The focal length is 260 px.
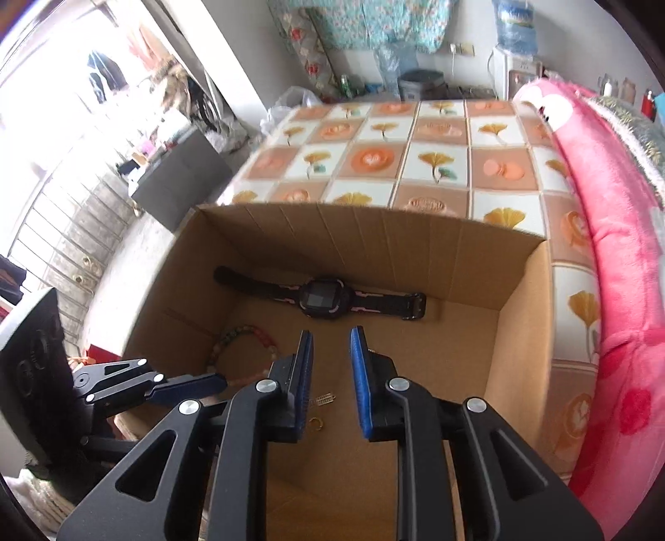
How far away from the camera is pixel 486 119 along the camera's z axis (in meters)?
0.316

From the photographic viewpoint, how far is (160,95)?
1163 mm

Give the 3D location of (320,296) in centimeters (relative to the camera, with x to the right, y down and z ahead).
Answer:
(-0.9, 2.1, 24.8)

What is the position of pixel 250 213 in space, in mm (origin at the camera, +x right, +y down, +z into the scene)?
(-70, -54, 213)

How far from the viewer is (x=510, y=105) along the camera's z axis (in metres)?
0.303

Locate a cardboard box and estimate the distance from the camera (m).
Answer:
[526,333], 0.113 m

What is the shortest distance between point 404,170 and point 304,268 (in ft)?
0.642

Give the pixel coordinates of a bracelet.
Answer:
[243, 339]

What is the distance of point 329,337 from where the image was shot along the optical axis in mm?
241

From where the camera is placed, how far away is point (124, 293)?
52.10 inches

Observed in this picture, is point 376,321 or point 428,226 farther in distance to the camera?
point 376,321

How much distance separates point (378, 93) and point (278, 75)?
705mm

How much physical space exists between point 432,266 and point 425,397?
0.126 meters

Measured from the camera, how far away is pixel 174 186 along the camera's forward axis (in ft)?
3.949

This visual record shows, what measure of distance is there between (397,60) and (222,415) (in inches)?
69.25

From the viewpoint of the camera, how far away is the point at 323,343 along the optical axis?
0.785 ft

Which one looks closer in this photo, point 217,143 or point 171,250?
point 171,250

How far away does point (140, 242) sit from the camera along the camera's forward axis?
5.076 ft

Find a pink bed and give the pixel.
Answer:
(615, 250)

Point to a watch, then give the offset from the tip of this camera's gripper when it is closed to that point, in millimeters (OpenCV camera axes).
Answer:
[320,298], offset (-10, -14, 119)
